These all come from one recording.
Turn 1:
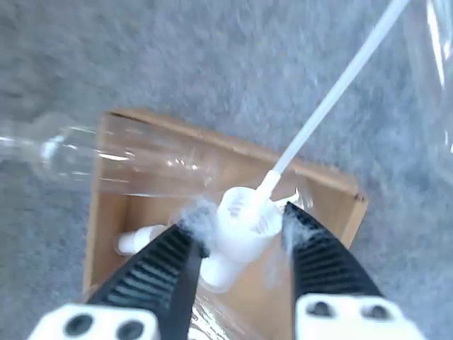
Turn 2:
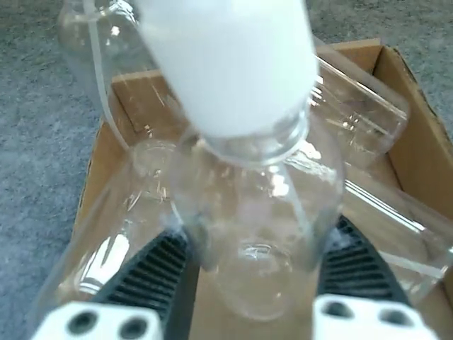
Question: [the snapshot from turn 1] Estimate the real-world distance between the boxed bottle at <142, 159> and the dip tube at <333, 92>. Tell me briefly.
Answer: Around 0.132 m, point to point.

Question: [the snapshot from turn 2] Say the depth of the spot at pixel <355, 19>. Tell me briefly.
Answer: Approximately 0.238 m.

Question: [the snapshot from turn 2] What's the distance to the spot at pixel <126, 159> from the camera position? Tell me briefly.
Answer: Roughly 0.180 m.

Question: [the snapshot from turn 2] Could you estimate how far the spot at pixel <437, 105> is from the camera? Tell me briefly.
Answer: 0.188 m or so.

